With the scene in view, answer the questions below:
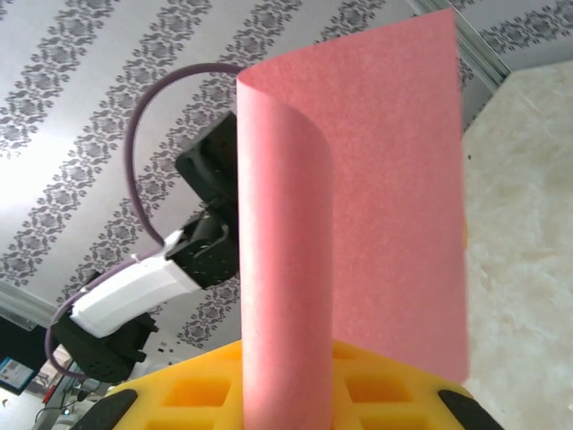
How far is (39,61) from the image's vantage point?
64.6cm

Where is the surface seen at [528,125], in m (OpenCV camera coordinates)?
(0.423, -0.163, 0.610)

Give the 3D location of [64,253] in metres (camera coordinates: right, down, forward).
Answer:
(-0.470, 0.074, 0.738)

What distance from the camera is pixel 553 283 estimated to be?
16.65 inches

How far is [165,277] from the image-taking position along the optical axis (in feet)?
1.238

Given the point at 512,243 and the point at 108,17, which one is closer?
the point at 512,243

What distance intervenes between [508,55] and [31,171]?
3.210ft

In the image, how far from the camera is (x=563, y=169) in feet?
1.648

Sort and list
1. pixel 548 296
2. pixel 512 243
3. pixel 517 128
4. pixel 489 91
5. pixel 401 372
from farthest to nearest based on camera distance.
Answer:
pixel 489 91 → pixel 517 128 → pixel 512 243 → pixel 548 296 → pixel 401 372

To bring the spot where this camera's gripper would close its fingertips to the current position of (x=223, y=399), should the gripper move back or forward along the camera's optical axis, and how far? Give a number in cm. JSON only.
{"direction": "back", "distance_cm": 2.6}

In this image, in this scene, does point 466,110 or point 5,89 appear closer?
point 5,89

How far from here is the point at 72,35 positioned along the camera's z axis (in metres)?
0.647

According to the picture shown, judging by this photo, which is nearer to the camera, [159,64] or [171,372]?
[171,372]

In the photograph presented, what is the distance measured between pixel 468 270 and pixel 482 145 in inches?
11.22

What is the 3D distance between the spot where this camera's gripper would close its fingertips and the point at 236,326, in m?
0.798

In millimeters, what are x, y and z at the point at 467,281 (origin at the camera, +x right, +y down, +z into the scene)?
(274, 95, 530)

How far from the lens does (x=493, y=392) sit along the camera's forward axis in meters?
0.407

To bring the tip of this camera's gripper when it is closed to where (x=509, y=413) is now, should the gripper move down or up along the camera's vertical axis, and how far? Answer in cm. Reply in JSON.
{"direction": "down", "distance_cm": 17.8}

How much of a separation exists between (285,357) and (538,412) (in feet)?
1.457

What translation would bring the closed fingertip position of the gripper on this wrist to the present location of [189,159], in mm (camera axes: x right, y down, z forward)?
(-82, -84, 198)

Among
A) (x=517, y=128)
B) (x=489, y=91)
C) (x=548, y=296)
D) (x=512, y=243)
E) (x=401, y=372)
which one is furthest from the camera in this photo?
(x=489, y=91)

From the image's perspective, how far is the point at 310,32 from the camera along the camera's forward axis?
0.692 metres

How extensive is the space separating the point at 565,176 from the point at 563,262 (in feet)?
0.468

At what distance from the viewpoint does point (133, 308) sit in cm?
42.2

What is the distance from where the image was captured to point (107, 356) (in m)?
0.452

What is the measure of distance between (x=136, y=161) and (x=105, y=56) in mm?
202

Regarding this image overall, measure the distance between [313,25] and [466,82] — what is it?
347mm
